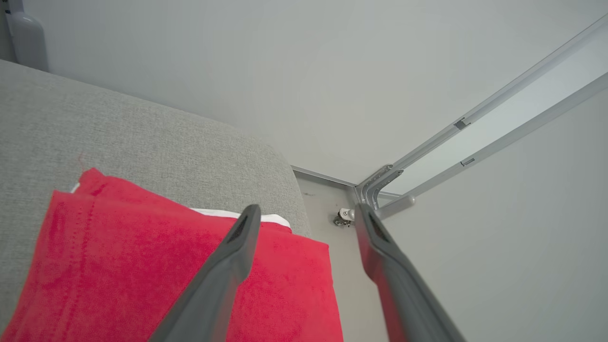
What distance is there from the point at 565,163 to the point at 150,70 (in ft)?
3.081

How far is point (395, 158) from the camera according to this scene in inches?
32.26

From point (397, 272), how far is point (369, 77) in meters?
0.550

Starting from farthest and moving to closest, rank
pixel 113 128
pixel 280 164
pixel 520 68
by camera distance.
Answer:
1. pixel 520 68
2. pixel 280 164
3. pixel 113 128

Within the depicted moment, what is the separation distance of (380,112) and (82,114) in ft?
1.990

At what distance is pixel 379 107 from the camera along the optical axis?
62.1 centimetres

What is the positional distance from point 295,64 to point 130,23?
30.3 centimetres

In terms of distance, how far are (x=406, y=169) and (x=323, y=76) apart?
0.452 m

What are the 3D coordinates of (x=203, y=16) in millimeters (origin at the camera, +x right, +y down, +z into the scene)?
(-171, -267, 398)

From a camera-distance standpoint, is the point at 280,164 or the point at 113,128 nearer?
the point at 113,128

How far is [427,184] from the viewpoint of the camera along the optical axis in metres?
0.733

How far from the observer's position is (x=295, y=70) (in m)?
0.508

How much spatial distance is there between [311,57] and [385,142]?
388 mm

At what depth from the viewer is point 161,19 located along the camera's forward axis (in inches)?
15.41

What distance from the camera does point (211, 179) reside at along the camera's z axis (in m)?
0.242

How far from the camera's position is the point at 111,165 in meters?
0.191

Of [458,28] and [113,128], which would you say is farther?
[458,28]

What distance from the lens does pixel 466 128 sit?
2.113 ft

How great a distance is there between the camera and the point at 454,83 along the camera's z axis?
583 millimetres

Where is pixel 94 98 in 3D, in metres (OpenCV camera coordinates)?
(-0.200, -0.070, 0.218)

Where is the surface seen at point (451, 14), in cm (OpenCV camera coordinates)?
(29.0, -30.5, 44.0)

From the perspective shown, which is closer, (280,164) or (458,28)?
(280,164)

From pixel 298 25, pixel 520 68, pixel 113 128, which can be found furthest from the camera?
pixel 520 68
